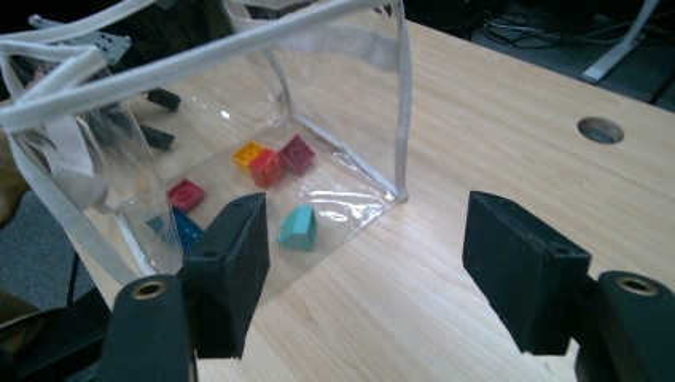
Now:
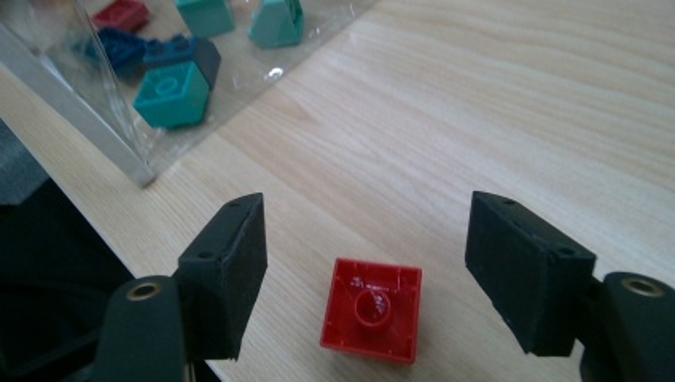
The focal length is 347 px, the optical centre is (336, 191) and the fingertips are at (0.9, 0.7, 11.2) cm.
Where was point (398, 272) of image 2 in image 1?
out of view
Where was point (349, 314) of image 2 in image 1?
out of view
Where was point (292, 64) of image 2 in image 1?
[305, 268]
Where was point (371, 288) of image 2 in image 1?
out of view
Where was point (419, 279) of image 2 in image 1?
out of view
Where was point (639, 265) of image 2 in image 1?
out of view
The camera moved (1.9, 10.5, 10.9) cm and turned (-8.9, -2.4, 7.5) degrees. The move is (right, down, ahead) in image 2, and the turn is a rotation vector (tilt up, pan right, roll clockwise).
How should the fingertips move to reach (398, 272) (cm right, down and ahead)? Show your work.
Same point in image 1: out of view, so can't triangulate
Depth ≈ 12.5 cm
Right of the camera = (x - centre x) · depth / focal length = (398 - 336) · 12.5 / 347 = 2.2 cm
Down from the camera = (y - centre y) · depth / focal length = (272 - 191) · 12.5 / 347 = 2.9 cm
From the fingertips = (right, down, depth) - fingertips = (2.2, 2.9, 12.5) - (0.9, 0.7, 11.2) = (1.3, 2.2, 1.3) cm
Between the fingers? no
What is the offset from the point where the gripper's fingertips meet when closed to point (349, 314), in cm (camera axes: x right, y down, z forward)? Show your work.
Same point in image 1: out of view, so can't triangulate
Depth ≈ 13.3 cm
Right of the camera = (x - centre x) · depth / focal length = (349 - 336) · 13.3 / 347 = 0.5 cm
Down from the camera = (y - centre y) · depth / focal length = (314 - 191) · 13.3 / 347 = 4.7 cm
From the fingertips = (right, down, depth) - fingertips = (0.5, 4.7, 13.3) - (0.9, 0.7, 11.2) = (-0.4, 4.0, 2.1) cm
Between the fingers? no
